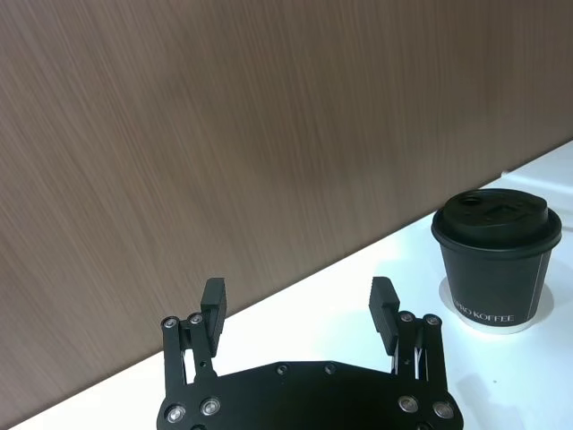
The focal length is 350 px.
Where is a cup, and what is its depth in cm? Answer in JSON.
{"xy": [498, 235], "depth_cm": 25.4}
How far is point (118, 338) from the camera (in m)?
0.369
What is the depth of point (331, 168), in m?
0.418
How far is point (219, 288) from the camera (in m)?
0.171
